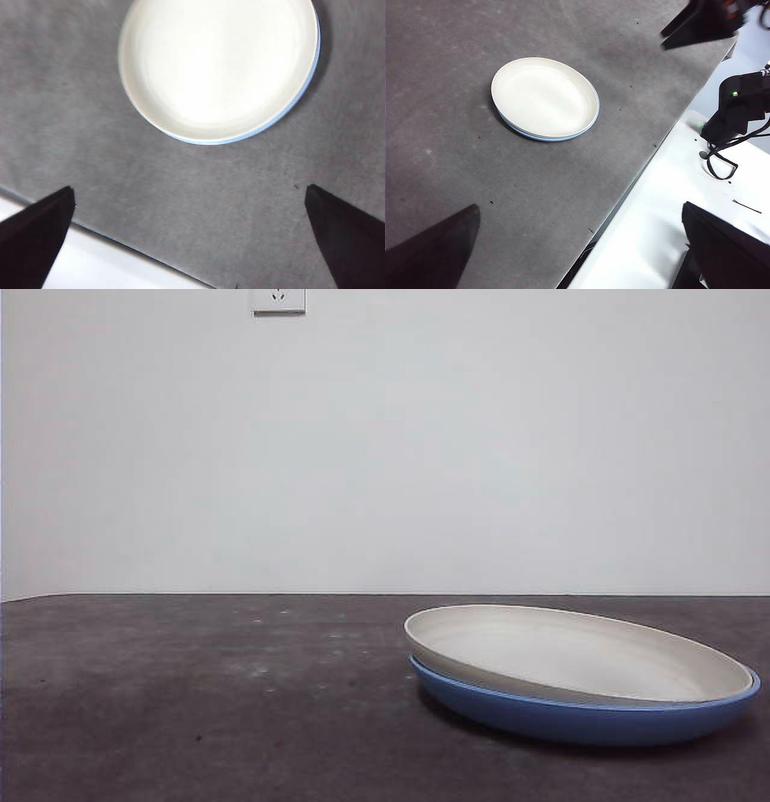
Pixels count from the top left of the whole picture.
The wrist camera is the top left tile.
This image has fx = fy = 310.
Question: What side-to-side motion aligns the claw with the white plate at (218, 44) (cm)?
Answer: It's 3 cm to the right.

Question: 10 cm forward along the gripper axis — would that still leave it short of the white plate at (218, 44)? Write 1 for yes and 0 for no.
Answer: 1

